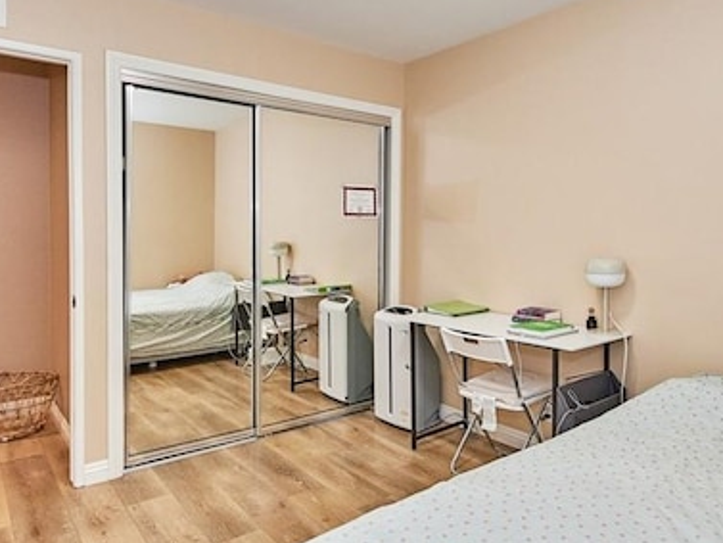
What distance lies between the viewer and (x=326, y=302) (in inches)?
154

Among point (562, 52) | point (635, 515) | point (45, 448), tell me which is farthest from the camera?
point (45, 448)

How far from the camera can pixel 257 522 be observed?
254 cm

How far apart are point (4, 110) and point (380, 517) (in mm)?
3877

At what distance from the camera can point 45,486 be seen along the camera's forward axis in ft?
9.79

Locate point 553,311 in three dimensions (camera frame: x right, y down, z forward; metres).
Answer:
(1.04, 0.22, 2.92)

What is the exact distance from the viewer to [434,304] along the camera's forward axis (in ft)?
12.2

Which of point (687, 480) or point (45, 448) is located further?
point (45, 448)

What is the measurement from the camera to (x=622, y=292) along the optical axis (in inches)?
104

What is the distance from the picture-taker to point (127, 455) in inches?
124

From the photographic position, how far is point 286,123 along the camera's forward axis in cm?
357

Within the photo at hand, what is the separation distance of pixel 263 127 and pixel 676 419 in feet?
8.91

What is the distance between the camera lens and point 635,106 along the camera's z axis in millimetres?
2548

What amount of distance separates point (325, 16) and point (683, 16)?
1858 millimetres

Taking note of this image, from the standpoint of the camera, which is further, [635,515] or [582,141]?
[582,141]

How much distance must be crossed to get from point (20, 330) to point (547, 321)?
11.5 ft

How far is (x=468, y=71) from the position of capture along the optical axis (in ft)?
11.3

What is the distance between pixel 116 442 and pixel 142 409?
239 mm

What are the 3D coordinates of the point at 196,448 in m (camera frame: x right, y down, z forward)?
(-0.92, 1.01, 3.35)

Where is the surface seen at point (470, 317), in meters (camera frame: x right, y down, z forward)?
(0.65, 0.27, 3.20)

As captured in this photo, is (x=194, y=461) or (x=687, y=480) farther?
(x=194, y=461)

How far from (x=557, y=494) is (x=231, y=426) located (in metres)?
2.51

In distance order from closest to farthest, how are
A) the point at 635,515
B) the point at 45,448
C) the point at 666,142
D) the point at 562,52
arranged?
the point at 635,515 → the point at 666,142 → the point at 562,52 → the point at 45,448
